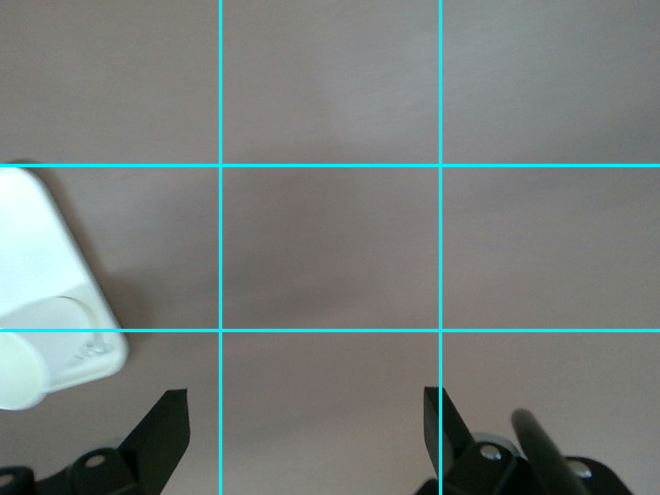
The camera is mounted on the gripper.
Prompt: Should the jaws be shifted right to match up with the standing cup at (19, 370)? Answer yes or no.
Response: No

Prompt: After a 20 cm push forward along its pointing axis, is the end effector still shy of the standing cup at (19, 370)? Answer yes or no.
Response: No

